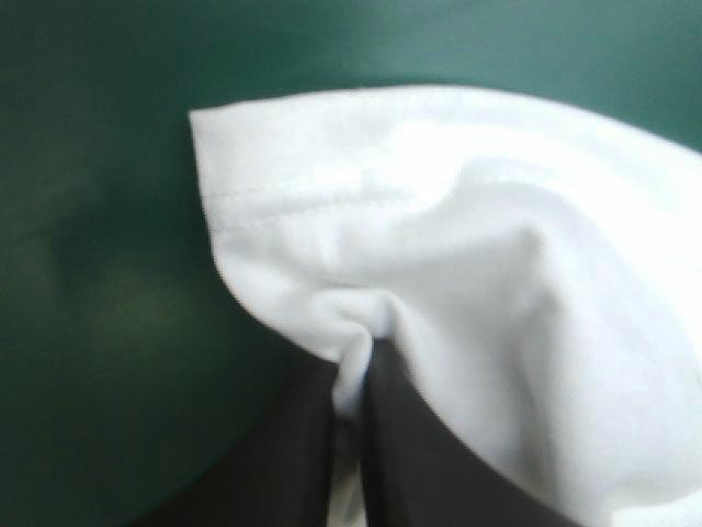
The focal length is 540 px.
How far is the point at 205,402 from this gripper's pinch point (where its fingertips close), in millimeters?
35

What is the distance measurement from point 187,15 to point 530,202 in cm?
7.1

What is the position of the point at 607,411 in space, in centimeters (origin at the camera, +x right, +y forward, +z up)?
(5.6, 11.8, -3.8)

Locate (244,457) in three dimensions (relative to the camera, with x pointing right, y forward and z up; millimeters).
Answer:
(-14, 73, -30)

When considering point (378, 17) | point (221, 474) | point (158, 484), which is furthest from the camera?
point (158, 484)

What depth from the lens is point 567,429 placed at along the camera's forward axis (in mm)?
119

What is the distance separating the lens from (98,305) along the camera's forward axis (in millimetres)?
113

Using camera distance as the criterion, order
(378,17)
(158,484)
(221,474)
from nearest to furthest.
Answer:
(221,474)
(378,17)
(158,484)

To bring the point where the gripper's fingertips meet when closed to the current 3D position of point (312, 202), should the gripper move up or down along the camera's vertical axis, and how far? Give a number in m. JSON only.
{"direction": "up", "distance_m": 0.038}

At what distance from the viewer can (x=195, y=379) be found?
12.2cm

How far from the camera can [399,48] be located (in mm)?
98

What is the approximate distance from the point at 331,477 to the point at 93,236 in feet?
0.21

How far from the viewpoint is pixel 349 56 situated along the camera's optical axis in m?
0.10

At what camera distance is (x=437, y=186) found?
105mm

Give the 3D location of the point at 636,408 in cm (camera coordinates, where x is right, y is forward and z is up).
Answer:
(6.3, 12.0, -3.8)

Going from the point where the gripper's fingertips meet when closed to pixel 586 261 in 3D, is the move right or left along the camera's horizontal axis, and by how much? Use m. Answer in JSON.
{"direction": "right", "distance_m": 0.047}

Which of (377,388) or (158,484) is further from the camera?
(158,484)

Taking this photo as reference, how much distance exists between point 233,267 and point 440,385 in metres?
0.05

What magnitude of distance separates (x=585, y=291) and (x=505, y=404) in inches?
1.23

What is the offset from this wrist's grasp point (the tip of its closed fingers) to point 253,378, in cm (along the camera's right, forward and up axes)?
(-2.3, 0.3, -0.1)

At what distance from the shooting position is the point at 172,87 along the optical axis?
0.321ft

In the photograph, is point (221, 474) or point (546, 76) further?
point (546, 76)

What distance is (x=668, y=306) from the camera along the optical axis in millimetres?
119

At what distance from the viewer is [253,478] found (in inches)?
2.68

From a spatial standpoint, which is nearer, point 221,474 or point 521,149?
point 221,474

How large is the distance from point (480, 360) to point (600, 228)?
0.04m

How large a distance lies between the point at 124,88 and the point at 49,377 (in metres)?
0.07
